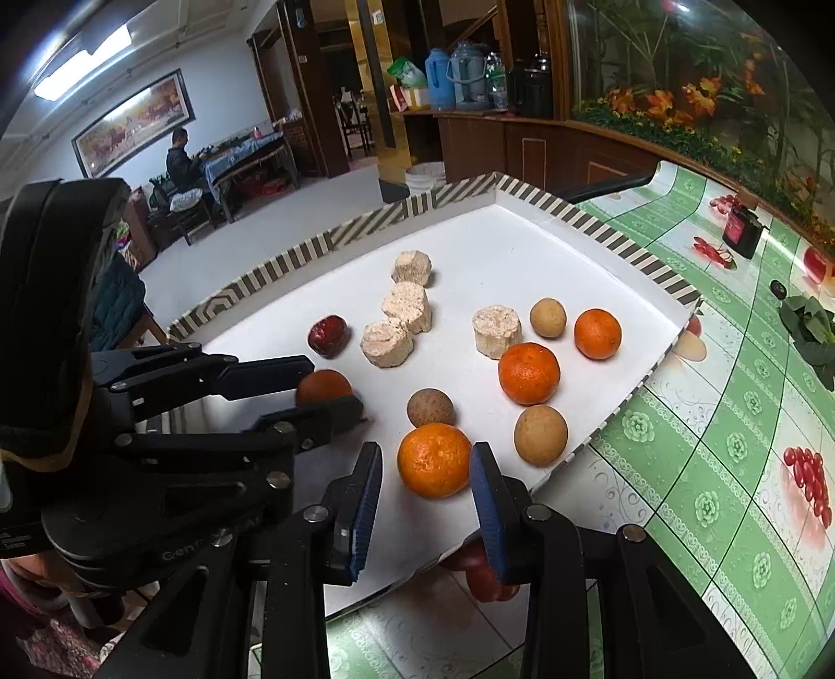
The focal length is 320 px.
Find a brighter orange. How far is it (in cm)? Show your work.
Pixel: (433, 456)
Opposite edges: (430, 498), (437, 423)
Span in pixels = sqrt((437 - 430)^2 + (498 - 423)^2) = 75 px
Real span ≈ 3.3 cm
Depth = focal length * real span / span in pixels = 320 * 3.3 / 75 = 14.1 cm
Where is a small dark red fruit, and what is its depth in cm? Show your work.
Pixel: (329, 336)
Opposite edges: (316, 352), (341, 318)
Span in pixels = sqrt((341 - 316)^2 + (352 - 318)^2) = 42 px
Real span ≈ 2.7 cm
Depth = focal length * real span / span in pixels = 320 * 2.7 / 42 = 20.6 cm
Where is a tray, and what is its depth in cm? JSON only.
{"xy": [494, 246], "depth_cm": 25.6}
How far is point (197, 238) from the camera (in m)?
2.785
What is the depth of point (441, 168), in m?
1.649
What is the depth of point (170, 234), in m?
2.856
